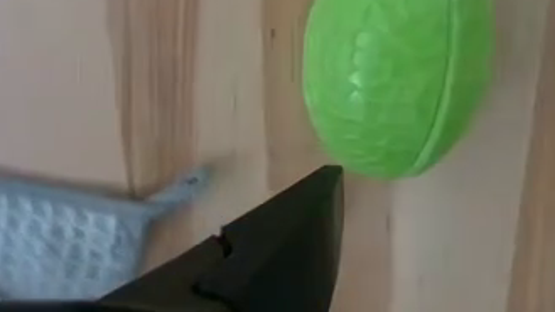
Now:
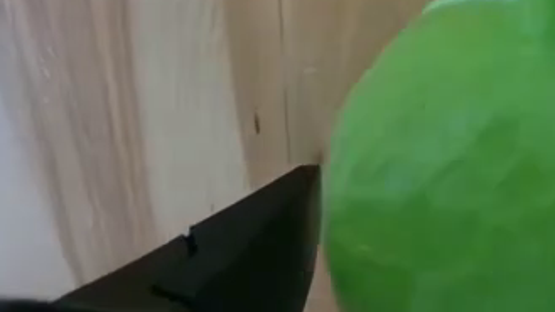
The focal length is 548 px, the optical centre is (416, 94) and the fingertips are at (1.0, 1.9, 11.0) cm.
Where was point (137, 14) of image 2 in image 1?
out of view
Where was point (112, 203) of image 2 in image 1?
[166, 95]
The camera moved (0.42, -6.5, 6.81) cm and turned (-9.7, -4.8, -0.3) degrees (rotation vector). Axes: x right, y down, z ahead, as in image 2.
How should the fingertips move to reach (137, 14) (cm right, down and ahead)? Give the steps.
Match in image 1: out of view, so can't triangulate
Depth by eye ≈ 12.2 cm
Right of the camera = (x - centre x) * depth / focal length = (137 - 416) * 12.2 / 548 = -6.2 cm
Down from the camera = (y - centre y) * depth / focal length = (14 - 94) * 12.2 / 548 = -1.8 cm
Offset = (right, down, depth) - fingertips = (-6.2, -1.8, 12.2) - (1.0, 1.9, 11.0) = (-7.2, -3.7, 1.2) cm
Between the fingers? no
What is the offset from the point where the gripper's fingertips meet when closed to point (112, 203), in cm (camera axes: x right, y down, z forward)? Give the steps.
Match in image 1: (166, 95)
Lens distortion: small
Corrected for the turn = (166, 95) rotated by (9.7, 4.8, 0.3) degrees = (217, 2)
Parallax in y = 2 - 203 = -201 px
Pixels from centre = 2 - 94 = -92 px
Depth = (focal length * move down - pixels from centre * move ahead) / parallax = (548 * (-6.5) - (-92) * 6.81) / (-201) = (-3562 - (-626.52)) / (-201) = -2935.48 / (-201) = 14.6 cm
Right of the camera = (x - centre x) * depth / focal length = (112 - 416) * 14.6 / 548 = -8.1 cm
Down from the camera = (y - centre y) * depth / focal length = (203 - 94) * 14.6 / 548 = 2.9 cm
Offset = (right, down, depth) - fingertips = (-8.1, 2.9, 14.6) - (1.0, 1.9, 11.0) = (-9.1, 1.0, 3.6) cm
Between the fingers? no
